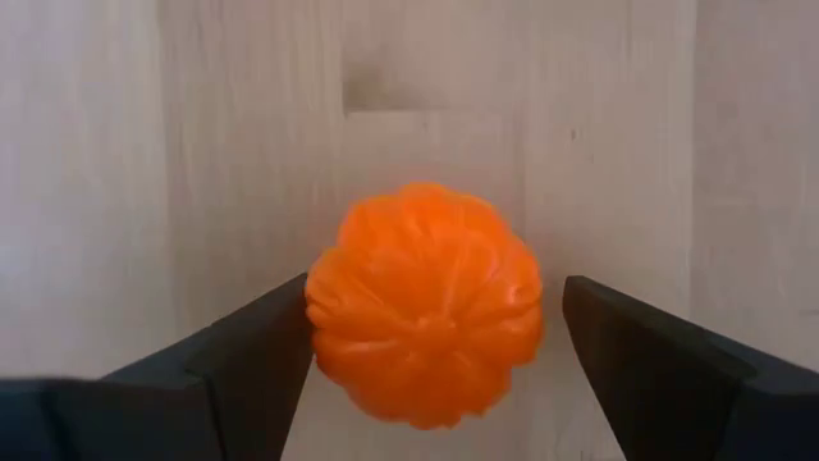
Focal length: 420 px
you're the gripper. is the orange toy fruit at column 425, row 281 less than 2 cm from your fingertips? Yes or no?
no
